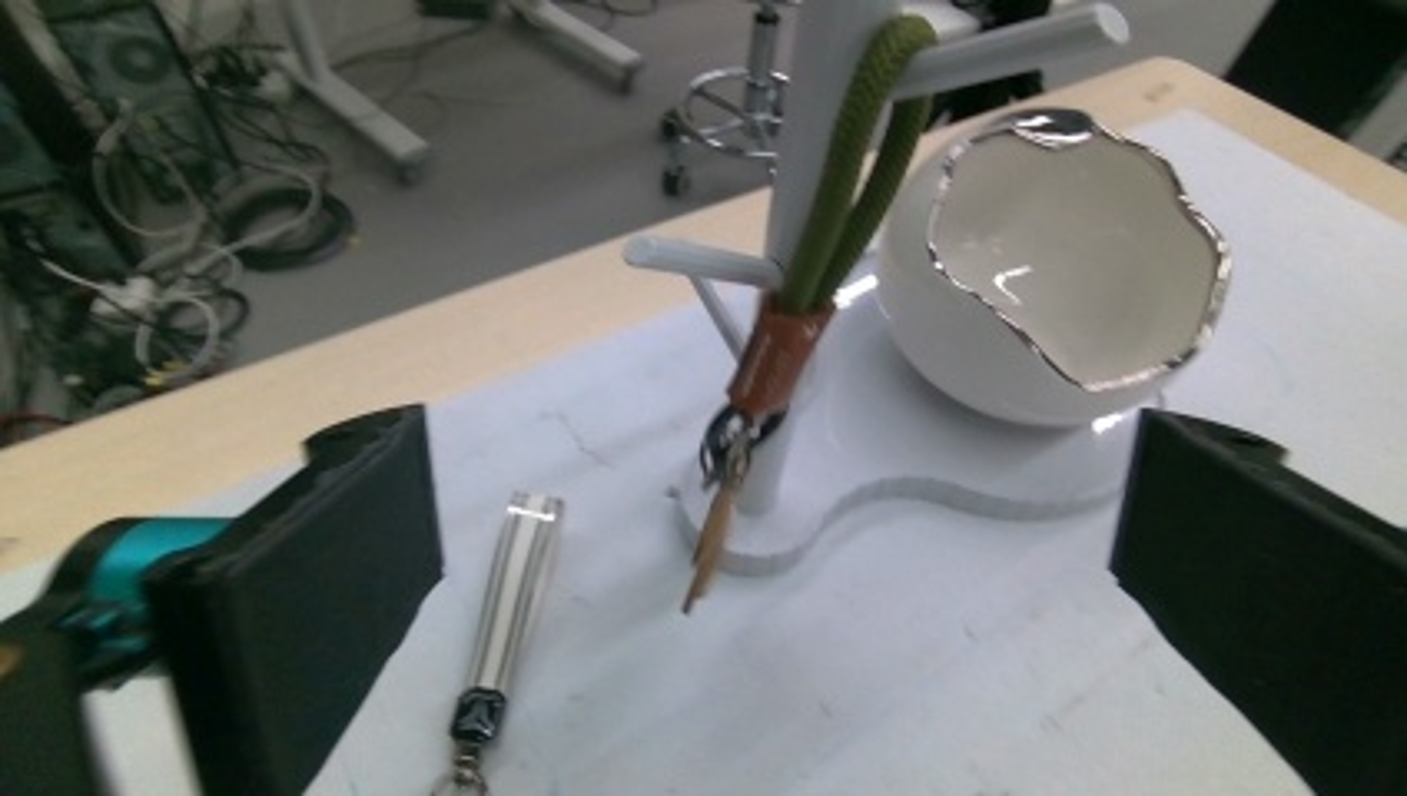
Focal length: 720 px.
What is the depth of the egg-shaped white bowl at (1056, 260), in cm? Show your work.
Real size: about 13.8 cm
Edges: (916, 366), (1178, 179)
Size in pixels = sqrt((1178 - 916)^2 + (366 - 179)^2) = 322 px
Distance from the camera = focal length * real size / size in pixels = 720 * 13.8 / 322 = 30.9 cm
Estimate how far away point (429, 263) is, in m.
1.31
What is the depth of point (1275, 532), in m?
0.07
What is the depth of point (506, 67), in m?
1.75
